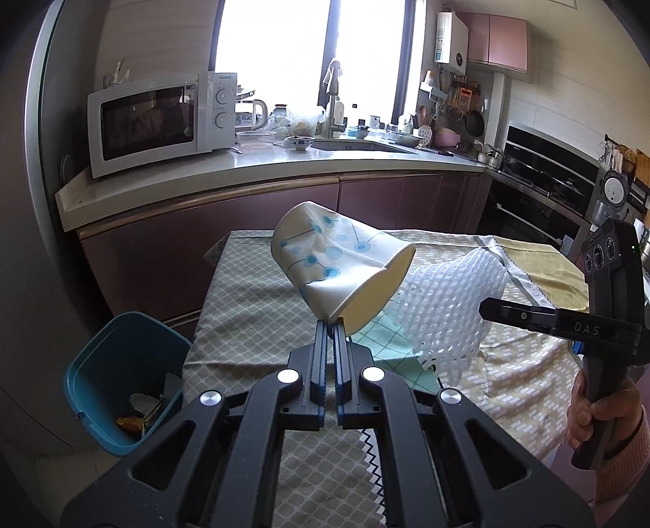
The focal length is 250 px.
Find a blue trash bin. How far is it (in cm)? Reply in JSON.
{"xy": [129, 358], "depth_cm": 28.9}
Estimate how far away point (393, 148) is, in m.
1.20
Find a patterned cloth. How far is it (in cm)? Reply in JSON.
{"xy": [256, 318], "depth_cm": 26.2}
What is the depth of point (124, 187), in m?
0.38
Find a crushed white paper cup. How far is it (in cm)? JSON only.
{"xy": [346, 268], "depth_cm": 13.2}
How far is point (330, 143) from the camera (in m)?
1.13
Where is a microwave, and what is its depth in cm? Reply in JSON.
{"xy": [141, 122], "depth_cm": 42.8}
